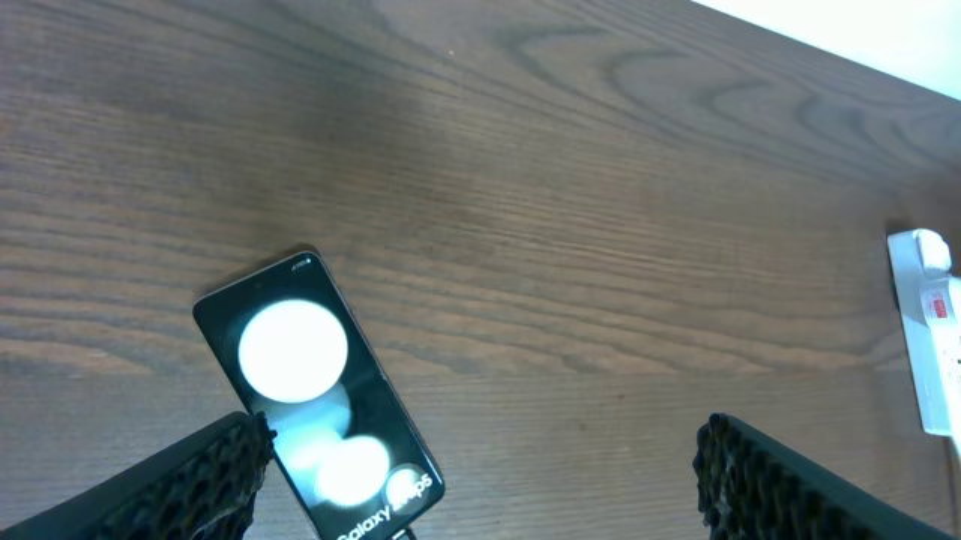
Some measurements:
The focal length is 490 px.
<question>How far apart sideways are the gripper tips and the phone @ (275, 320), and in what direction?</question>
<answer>left by 11.3 centimetres</answer>
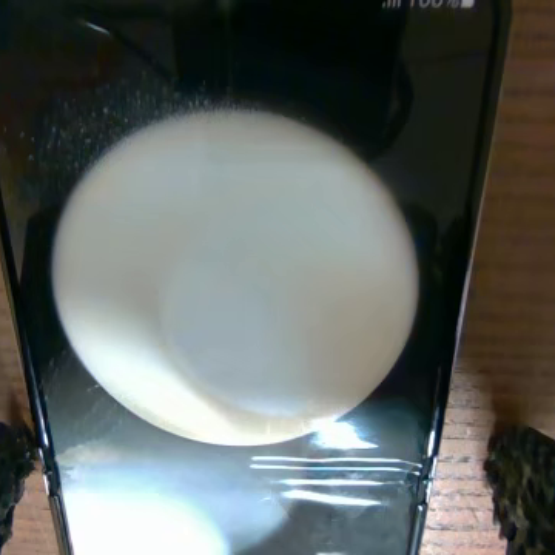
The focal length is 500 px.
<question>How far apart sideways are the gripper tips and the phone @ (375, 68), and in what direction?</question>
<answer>right by 1.6 centimetres</answer>
